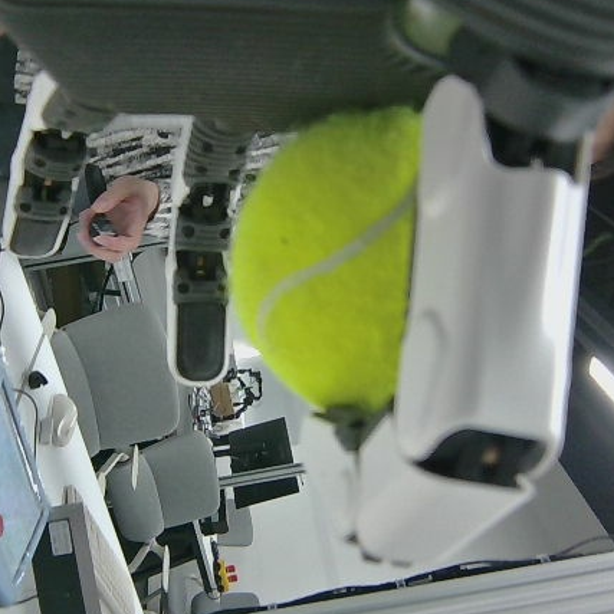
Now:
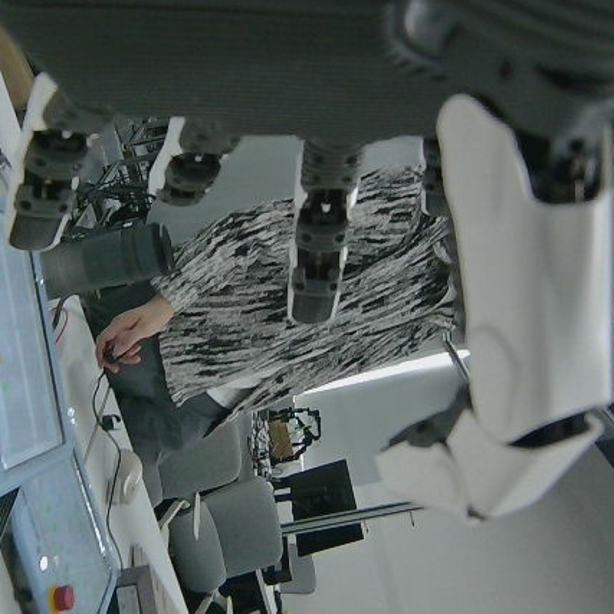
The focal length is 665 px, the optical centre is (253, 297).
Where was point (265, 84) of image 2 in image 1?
on the gripper
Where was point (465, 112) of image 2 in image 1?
on the gripper
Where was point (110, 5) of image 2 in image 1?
on the gripper
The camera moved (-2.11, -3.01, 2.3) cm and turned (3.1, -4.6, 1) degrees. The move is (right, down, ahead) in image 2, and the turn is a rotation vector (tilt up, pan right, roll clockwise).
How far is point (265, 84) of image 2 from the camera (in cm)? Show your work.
Same point in image 1: it moves with the camera, so can't triangulate
Depth ≈ 9.3 cm
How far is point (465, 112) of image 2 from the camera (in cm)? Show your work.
Same point in image 1: it moves with the camera, so can't triangulate
Depth ≈ 8.1 cm
